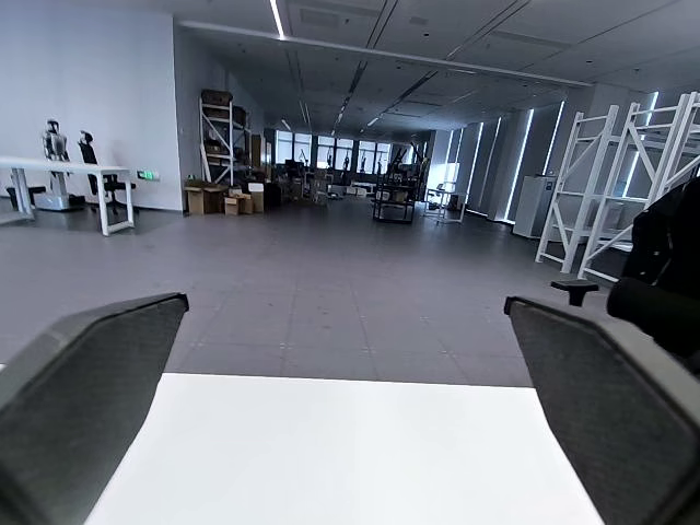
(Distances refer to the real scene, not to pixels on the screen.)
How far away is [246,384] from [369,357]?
118.3 centimetres

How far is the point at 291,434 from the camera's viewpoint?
0.33 meters

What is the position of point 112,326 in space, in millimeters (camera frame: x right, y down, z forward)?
(-48, 9, 67)

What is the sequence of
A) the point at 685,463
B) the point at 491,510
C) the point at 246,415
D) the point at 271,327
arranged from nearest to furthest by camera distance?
the point at 685,463 < the point at 491,510 < the point at 246,415 < the point at 271,327

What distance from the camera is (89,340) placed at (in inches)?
2.37

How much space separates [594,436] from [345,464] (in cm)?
27.7

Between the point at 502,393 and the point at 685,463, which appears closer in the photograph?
the point at 685,463

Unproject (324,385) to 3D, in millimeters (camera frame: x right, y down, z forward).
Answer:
(-29, 124, 393)

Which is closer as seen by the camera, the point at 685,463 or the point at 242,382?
the point at 685,463

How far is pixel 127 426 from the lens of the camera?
7.3 centimetres

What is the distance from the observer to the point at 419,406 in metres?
0.37

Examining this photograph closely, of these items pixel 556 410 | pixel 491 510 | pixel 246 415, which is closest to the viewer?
pixel 556 410

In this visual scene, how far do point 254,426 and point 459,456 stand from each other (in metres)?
0.20

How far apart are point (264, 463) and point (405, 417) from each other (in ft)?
0.49

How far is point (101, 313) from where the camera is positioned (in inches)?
2.64

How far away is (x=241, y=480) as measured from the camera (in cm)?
28.0

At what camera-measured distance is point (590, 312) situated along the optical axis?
73 mm

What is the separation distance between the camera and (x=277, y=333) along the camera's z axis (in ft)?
5.46

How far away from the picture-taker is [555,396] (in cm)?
7.6

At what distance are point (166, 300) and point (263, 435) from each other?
0.28m

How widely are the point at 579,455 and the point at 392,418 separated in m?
0.31

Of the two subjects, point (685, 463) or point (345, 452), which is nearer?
point (685, 463)

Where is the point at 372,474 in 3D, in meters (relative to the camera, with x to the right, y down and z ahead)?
(0.021, 0.170, 0.293)
